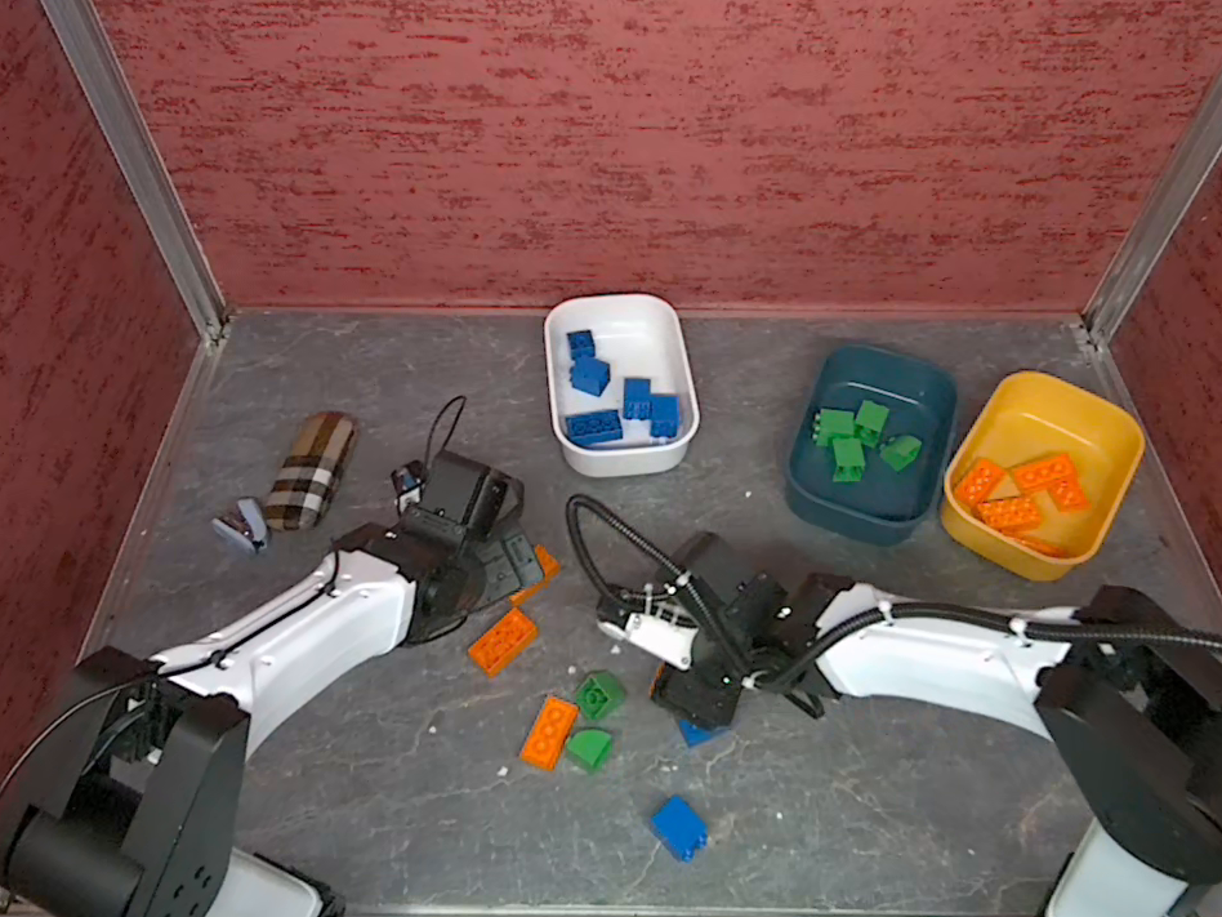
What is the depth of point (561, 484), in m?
1.076
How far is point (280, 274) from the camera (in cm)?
122.9
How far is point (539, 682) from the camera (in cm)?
92.6
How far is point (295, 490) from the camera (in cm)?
102.1
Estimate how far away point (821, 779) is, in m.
0.867
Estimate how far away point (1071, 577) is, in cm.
98.5
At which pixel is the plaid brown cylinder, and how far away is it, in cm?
(330, 439), 106.8 cm
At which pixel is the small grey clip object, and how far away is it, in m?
(245, 529), 1.009 m
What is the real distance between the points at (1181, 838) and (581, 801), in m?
0.514
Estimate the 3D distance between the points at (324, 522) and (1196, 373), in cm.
100.8
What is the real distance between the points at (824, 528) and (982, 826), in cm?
32.3
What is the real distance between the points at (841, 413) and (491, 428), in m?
0.418
